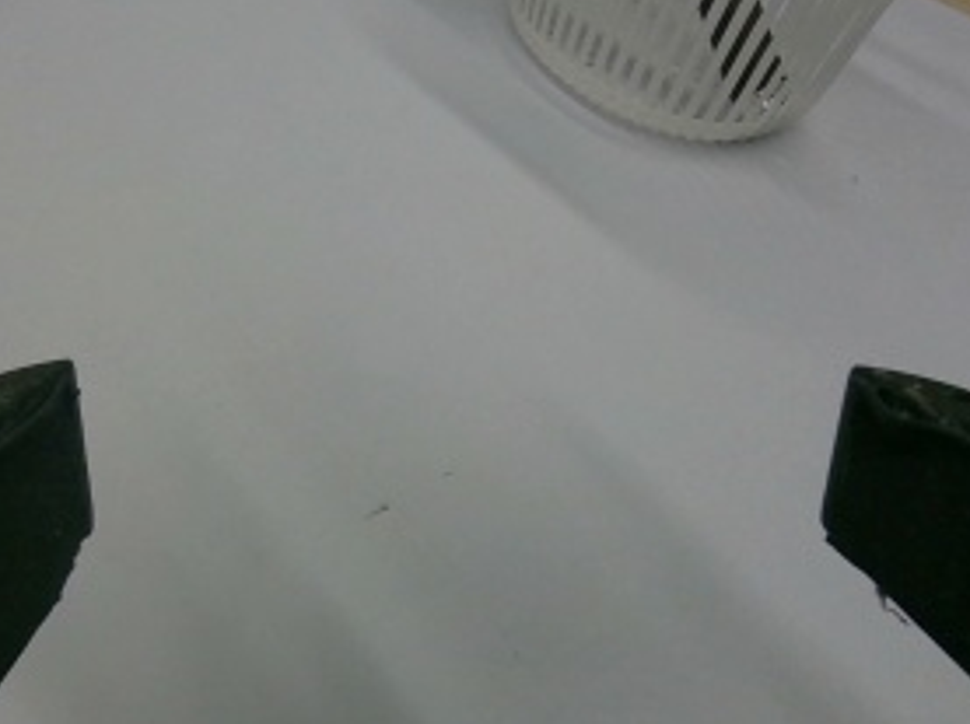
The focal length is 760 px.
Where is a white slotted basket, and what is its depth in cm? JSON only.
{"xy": [695, 19], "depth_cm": 23.0}
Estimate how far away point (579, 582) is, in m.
0.17
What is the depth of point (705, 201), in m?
0.25
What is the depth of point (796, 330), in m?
0.22
